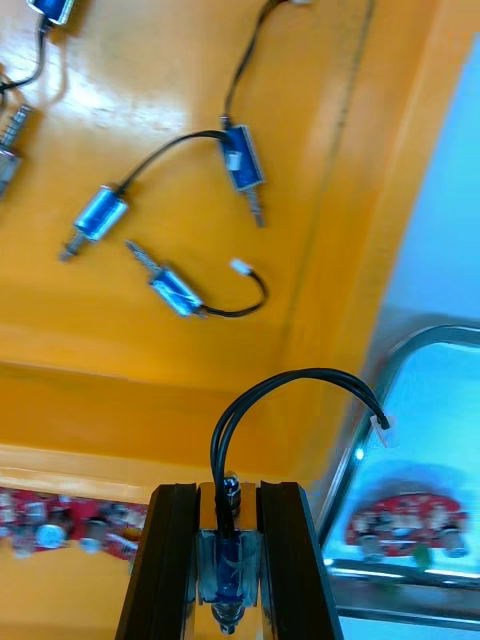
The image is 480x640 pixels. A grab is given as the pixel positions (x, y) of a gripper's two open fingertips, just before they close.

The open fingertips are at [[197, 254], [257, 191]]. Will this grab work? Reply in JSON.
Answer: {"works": false, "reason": "finger_hits_object"}

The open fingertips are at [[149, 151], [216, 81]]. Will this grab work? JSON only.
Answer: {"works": false, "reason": "misses"}

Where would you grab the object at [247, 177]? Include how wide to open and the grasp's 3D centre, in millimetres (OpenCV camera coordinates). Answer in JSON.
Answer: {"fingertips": [[213, 192], [274, 139]], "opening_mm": 41, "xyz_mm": [7, -76, 206]}

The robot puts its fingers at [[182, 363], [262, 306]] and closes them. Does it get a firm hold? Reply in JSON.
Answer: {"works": false, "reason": "misses"}

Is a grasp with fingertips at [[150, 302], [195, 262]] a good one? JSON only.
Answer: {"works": true}

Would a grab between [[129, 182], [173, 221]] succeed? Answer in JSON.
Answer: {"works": false, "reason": "finger_hits_object"}

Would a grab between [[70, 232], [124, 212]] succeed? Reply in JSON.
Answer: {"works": false, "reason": "too_narrow"}

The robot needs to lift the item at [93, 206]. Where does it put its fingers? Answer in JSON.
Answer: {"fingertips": [[69, 200], [122, 246]]}

